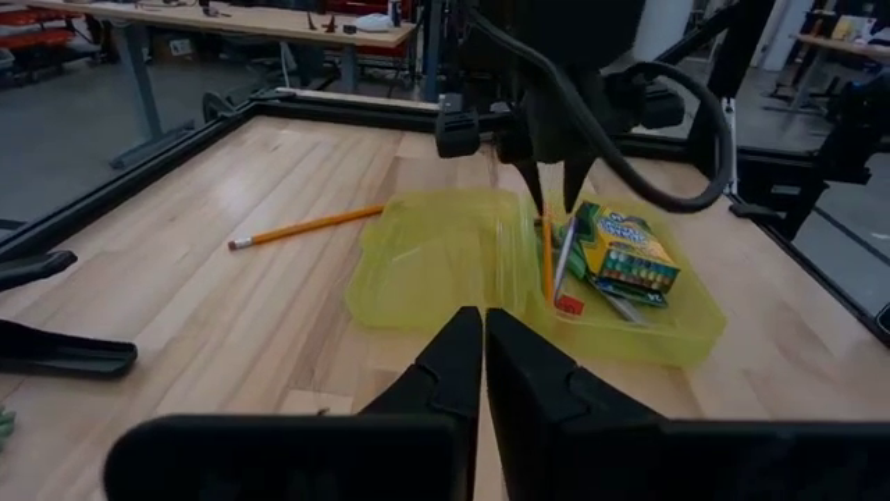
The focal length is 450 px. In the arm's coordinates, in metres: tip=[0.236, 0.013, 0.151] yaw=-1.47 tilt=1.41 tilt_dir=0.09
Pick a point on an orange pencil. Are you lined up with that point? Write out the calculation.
Orange pencil: pixel (547, 267)
Going straight down, the gripper lands: below the image
Error right in the image ≈ 0.089 m
Error up in the image ≈ 0.265 m
Image right, in the arm's axes = (cos(yaw), sin(yaw)) = (cos(-1.47), sin(-1.47)) = (0.101, -0.995)
Image up, in the arm's axes = (-sin(yaw), cos(yaw)) = (0.995, 0.101)
Move = error right · image right + error up · image up = 0.089 · (0.101, -0.995) + 0.265 · (0.995, 0.101) = (0.273, -0.062) m
Goal = tip + move = (0.236, 0.013) + (0.273, -0.062) = (0.509, -0.049) m
Distance to move = √(0.273² + (-0.062)²) = 0.280 m
Lined up (within 0.02 m)? 0.280 ≥ 0.02, so no
